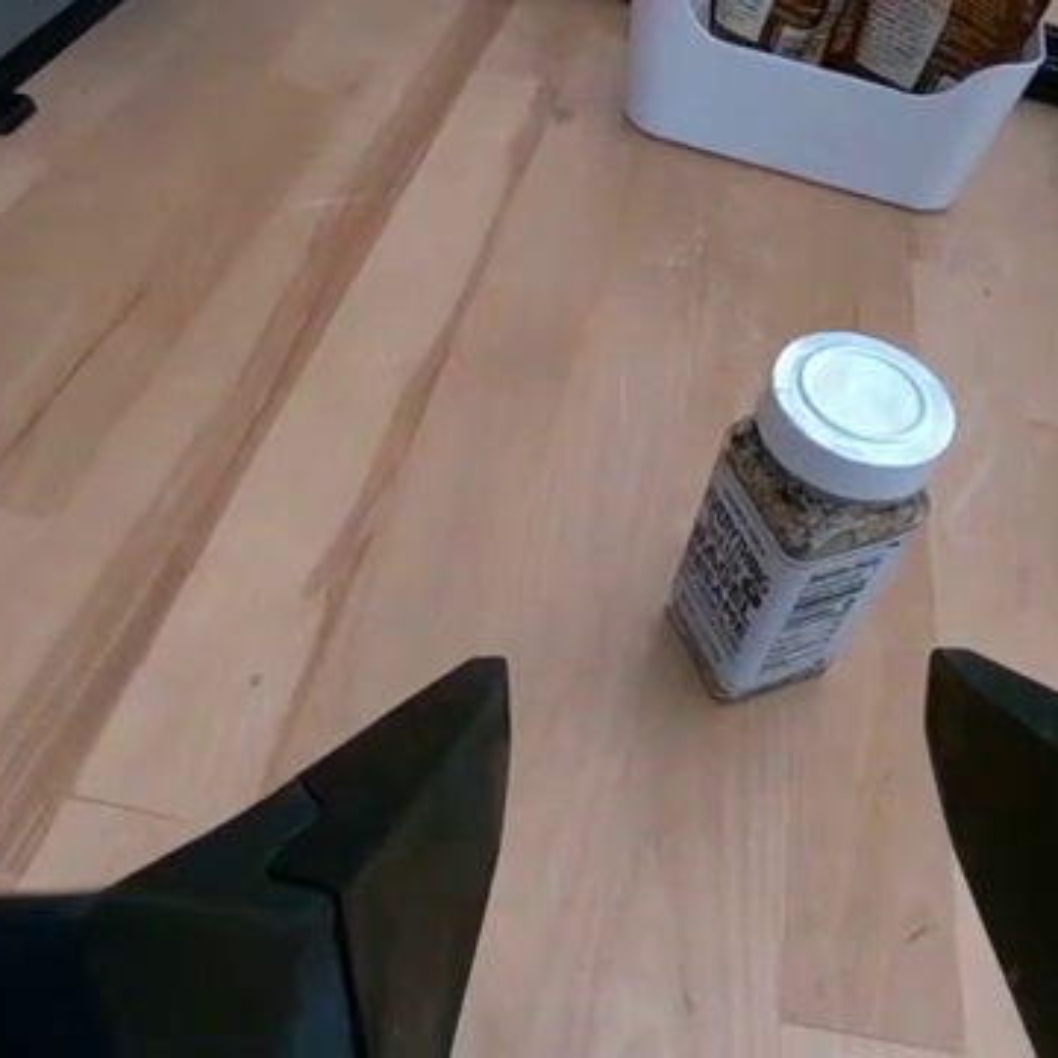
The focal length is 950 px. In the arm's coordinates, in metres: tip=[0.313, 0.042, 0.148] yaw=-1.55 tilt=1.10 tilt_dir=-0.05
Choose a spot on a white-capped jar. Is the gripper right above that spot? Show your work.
White-capped jar: at (815, 504)
Where the gripper would land: (575, 1045)
Offset right in the image ≈ 0.044 m
Offset up in the image ≈ 0.096 m
Image right, in the arm's axes = (cos(yaw), sin(yaw)) = (cos(-1.55), sin(-1.55)) = (0.021, -1.000)
Image up, in the arm's axes = (-sin(yaw), cos(yaw)) = (1.000, 0.021)
Move = offset right × image right + offset up × image up = 0.044 × (0.021, -1.000) + 0.096 × (1.000, 0.021) = (0.097, -0.042) m
Goal = tip + move = (0.313, 0.042) + (0.097, -0.042) = (0.410, 0.000) m
Distance to move = √(0.097² + (-0.042)²) = 0.106 m
Lined up (within 0.02 m)? 0.106 ≥ 0.02, so no
